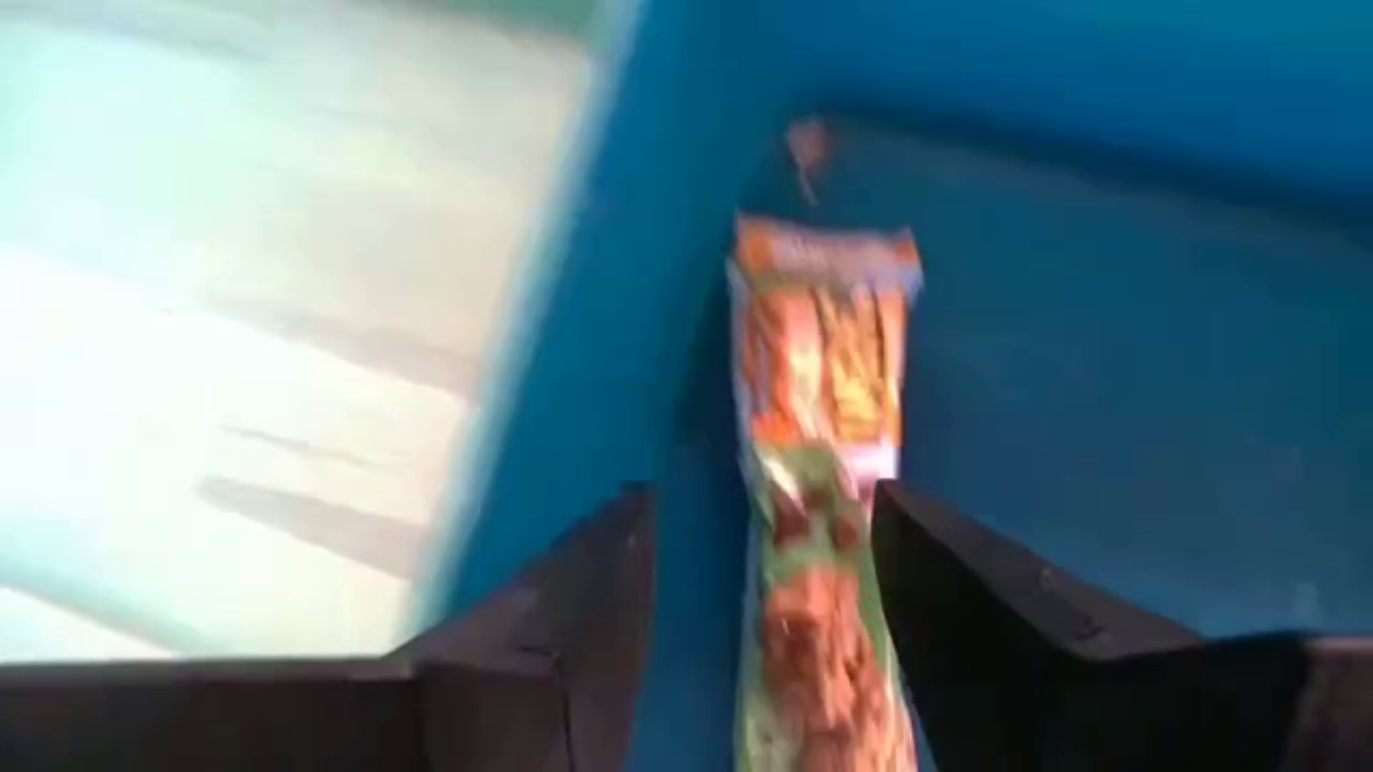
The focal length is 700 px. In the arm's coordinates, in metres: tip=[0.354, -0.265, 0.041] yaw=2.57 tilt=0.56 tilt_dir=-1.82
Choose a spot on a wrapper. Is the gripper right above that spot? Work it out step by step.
Wrapper: pixel (822, 281)
Spot straight below the gripper: (780, 506)
Gap right in the image ≈ 0.009 m
Gap up in the image ≈ 0.045 m
Image right, in the arm's axes = (cos(yaw), sin(yaw)) = (cos(2.57), sin(2.57)) = (-0.841, 0.541)
Image up, in the arm's axes = (-sin(yaw), cos(yaw)) = (-0.541, -0.841)
Move = gap right · image right + gap up · image up = 0.009 · (-0.841, 0.541) + 0.045 · (-0.541, -0.841) = (-0.032, -0.033) m
New position = tip + move = (0.354, -0.265) + (-0.032, -0.033) = (0.322, -0.298) m
Length of the move = √((-0.032)² + (-0.033)²) = 0.046 m
Lined up (within 0.02 m)? 0.046 ≥ 0.02, so no
